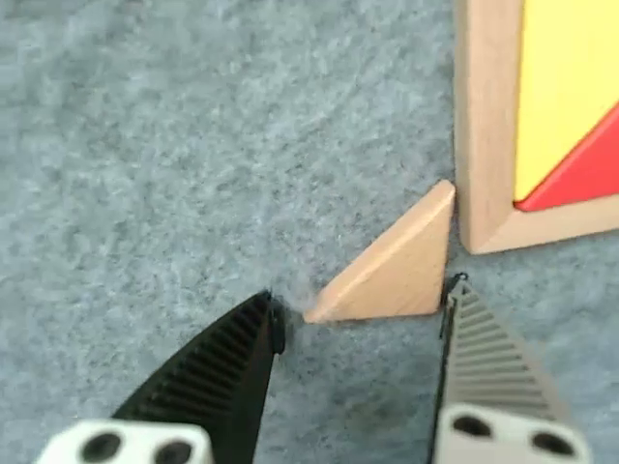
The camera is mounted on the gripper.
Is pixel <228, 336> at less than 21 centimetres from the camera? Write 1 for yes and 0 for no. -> 1
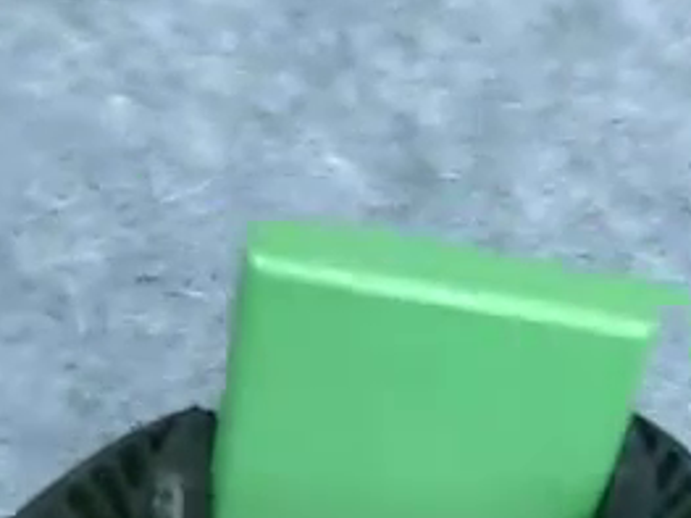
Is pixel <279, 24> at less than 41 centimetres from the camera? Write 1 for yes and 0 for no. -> 1
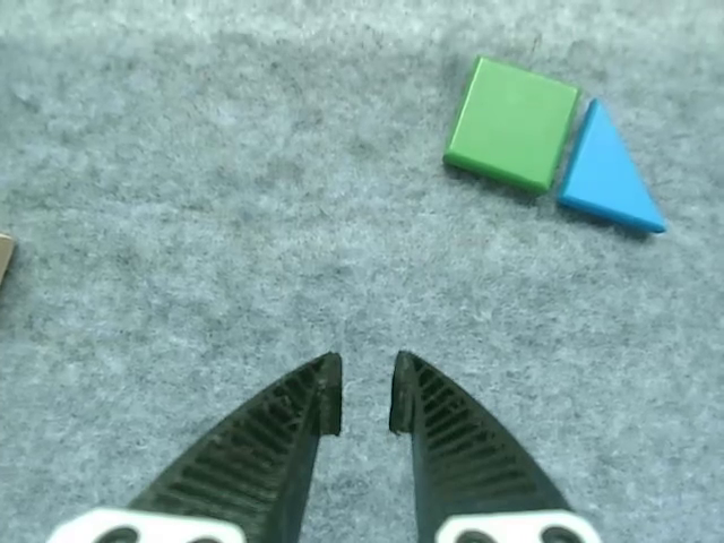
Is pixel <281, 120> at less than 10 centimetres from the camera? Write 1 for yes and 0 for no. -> 0
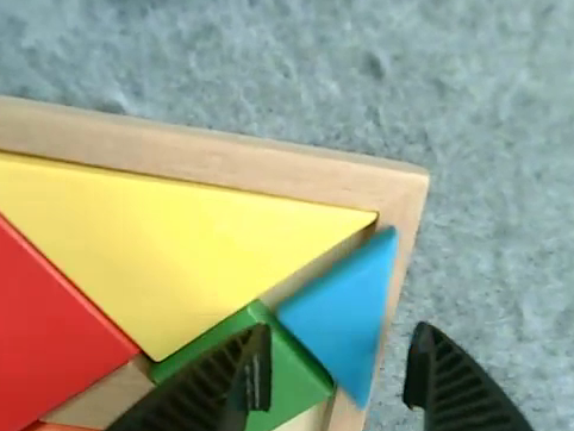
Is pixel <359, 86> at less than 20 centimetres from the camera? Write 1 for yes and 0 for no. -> 1
